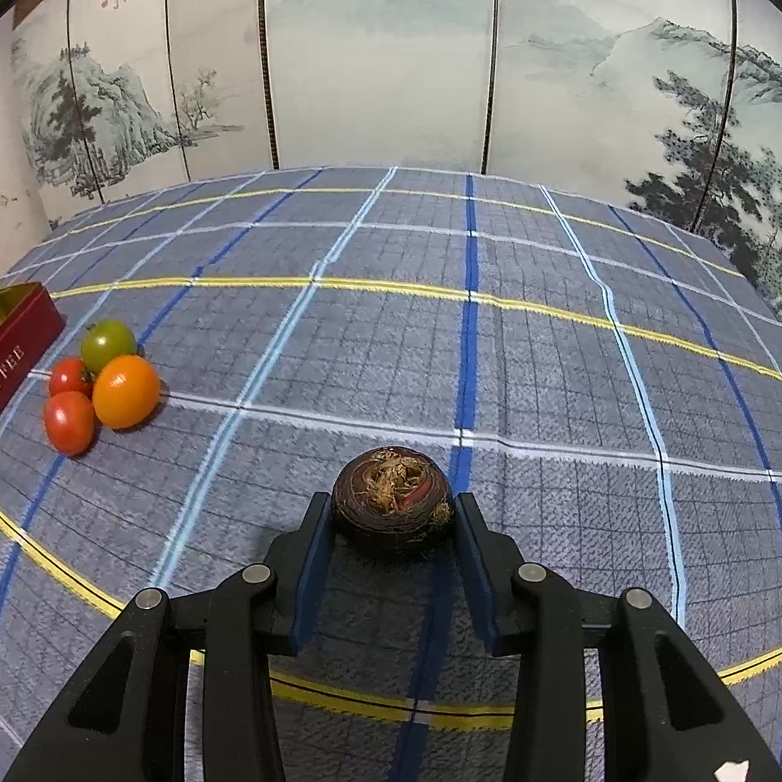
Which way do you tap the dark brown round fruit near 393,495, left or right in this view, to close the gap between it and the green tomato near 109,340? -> Left.
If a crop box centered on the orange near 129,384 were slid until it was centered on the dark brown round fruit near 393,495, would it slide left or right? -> Right.
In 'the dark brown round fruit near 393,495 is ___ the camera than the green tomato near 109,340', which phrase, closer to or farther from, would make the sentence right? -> Closer to.
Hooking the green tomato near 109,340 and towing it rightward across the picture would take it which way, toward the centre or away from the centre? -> Toward the centre.
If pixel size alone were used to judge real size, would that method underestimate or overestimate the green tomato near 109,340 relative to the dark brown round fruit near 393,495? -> Underestimate.
